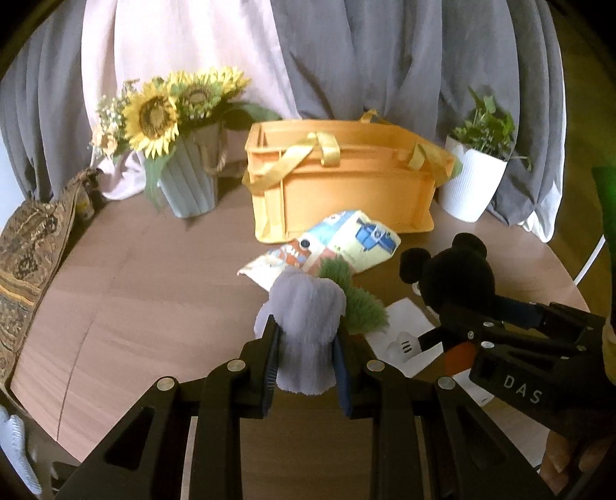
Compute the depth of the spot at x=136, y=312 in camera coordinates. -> around 24.5 cm
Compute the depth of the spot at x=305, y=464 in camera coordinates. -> around 14.2 cm
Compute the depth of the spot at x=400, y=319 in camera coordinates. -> around 24.0 cm
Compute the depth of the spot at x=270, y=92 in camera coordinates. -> around 37.9 cm
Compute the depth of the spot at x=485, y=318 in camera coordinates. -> around 10.8 cm
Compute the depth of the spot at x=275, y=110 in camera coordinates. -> around 41.0 cm
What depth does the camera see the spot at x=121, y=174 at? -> around 47.9 cm
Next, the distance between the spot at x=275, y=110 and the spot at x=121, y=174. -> around 46.1 cm
